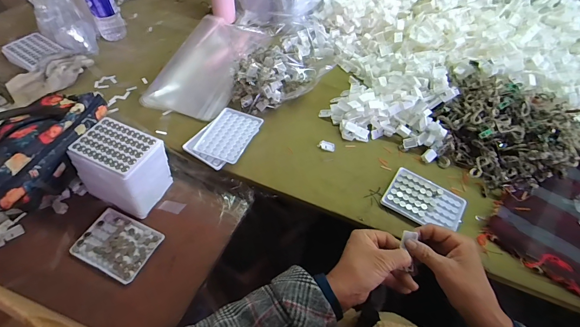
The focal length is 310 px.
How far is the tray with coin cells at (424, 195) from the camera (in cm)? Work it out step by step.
Edge pixels: (389, 184), (461, 222)
Actual size ≈ 14.9 cm
Size in pixels = sqrt((461 - 389)^2 + (222 - 184)^2) = 81 px
Depth = focal length * actual size / size in pixels = 310 * 14.9 / 81 = 57.0 cm
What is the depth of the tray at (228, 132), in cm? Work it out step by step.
Edge pixels: (193, 150), (263, 120)
Actual size ≈ 15.5 cm
Size in pixels = sqrt((263 - 193)^2 + (150 - 120)^2) = 76 px
Depth = focal length * actual size / size in pixels = 310 * 15.5 / 76 = 63.2 cm
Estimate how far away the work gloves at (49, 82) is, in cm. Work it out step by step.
Edge pixels: (10, 94), (92, 59)
Actual size ≈ 20.4 cm
Size in pixels = sqrt((92 - 10)^2 + (94 - 59)^2) = 89 px
Depth = focal length * actual size / size in pixels = 310 * 20.4 / 89 = 71.1 cm
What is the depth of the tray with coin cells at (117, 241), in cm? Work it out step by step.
Edge pixels: (87, 229), (146, 262)
Actual size ≈ 11.8 cm
Size in pixels = sqrt((146 - 87)^2 + (262 - 229)^2) = 68 px
Depth = focal length * actual size / size in pixels = 310 * 11.8 / 68 = 53.8 cm
